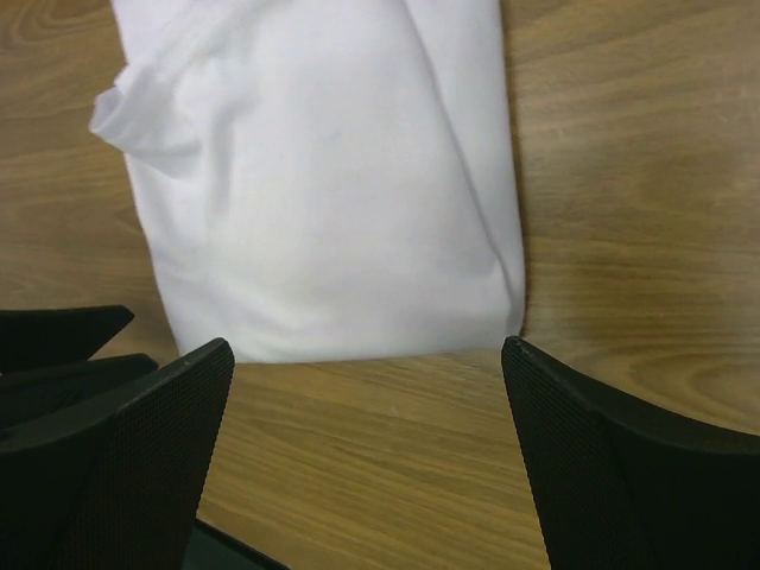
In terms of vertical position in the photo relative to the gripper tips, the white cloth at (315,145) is further up.
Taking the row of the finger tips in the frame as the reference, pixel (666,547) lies below it.
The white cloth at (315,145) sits 0.205 meters from the camera.
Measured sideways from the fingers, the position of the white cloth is 0.023 meters left.
